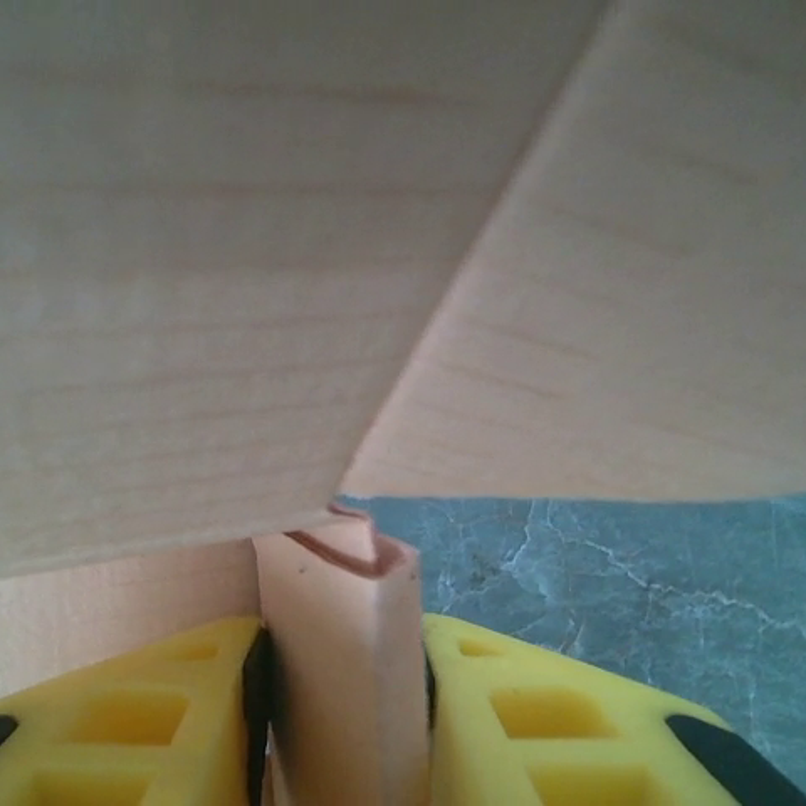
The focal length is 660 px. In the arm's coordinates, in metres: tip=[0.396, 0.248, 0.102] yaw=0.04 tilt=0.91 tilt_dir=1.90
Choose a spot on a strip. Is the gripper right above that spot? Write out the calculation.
Strip: pixel (341, 645)
Going straight down, the gripper lands at: (341, 644)
Error right in the picture ≈ 0.008 m
Error up in the picture ≈ -0.001 m
Picture right, in the arm's axes = (cos(yaw), sin(yaw)) = (cos(0.04), sin(0.04)) = (0.999, 0.040)
Picture up, in the arm's axes = (-sin(yaw), cos(yaw)) = (-0.040, 0.999)
Move = error right * picture right + error up * picture up = 0.008 * (0.999, 0.040) + (-0.001) * (-0.040, 0.999) = (0.008, -0.001) m
New position = tip + move = (0.396, 0.248) + (0.008, -0.001) = (0.404, 0.247) m
Distance to move = sqrt(0.008^2 + (-0.001)^2) = 0.008 m
Lined up (within 0.02 m)? 0.008 < 0.02, so yes
